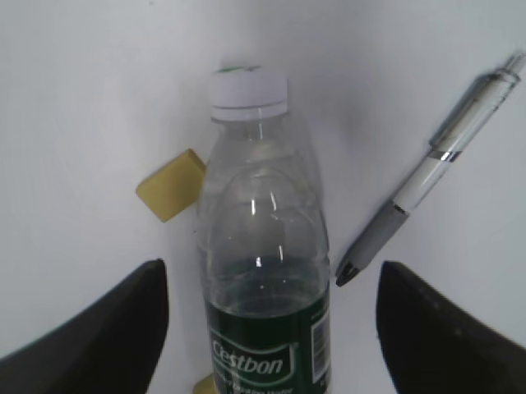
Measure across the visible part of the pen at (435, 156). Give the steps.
Actual size ≈ 14.1 cm
Edges: (337, 279), (520, 52)
Apparent size = √((520 - 337)² + (279 - 52)²) = 292 px
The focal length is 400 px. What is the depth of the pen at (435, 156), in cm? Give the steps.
Distance = focal length · actual size / apparent size = 400 · 14.1 / 292 = 19.3 cm
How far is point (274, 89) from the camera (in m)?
0.186
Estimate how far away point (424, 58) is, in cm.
18.6
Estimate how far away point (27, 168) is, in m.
0.191
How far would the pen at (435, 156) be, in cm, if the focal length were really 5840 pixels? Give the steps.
Distance = focal length · actual size / apparent size = 5840 · 14.1 / 292 = 282.0 cm
